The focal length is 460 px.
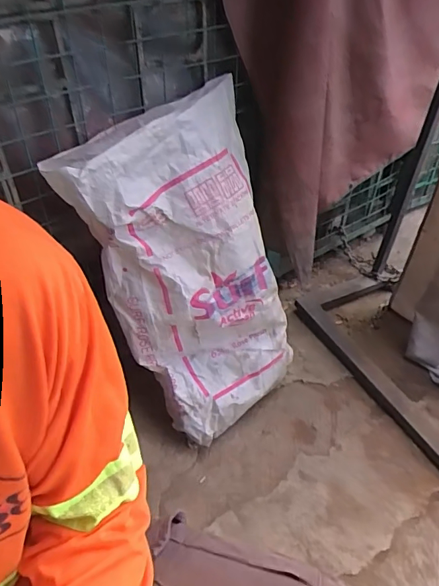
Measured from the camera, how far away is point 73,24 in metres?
0.707

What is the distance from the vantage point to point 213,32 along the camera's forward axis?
0.851 m

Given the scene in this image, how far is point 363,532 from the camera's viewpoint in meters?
0.905

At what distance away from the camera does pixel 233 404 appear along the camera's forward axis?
3.302 ft

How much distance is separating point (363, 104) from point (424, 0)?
0.751 ft

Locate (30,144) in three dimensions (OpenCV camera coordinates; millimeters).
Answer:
(-307, -241, 752)

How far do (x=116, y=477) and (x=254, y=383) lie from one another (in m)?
0.698

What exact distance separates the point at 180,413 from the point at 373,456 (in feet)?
1.476

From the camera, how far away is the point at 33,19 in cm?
67.3

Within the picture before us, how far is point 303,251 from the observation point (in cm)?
111.5

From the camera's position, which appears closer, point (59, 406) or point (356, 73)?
point (59, 406)

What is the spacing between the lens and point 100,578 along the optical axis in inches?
13.30

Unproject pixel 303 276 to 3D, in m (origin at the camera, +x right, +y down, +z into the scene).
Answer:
(0.205, -0.041, 1.135)

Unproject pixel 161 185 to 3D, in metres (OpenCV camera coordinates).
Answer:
(-0.102, -0.189, 0.812)

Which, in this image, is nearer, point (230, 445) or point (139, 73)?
point (139, 73)

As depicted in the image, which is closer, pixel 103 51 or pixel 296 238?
pixel 103 51

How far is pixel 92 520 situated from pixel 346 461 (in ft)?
2.616

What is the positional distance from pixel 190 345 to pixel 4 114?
531mm

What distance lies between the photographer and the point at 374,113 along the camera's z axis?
1135mm

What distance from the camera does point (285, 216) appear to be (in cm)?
106.9

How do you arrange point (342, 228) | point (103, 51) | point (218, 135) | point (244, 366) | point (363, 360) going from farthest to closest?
point (342, 228) > point (363, 360) > point (244, 366) > point (218, 135) > point (103, 51)

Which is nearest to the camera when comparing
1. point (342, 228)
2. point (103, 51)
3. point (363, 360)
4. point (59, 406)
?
point (59, 406)

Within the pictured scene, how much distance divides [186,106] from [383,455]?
845mm
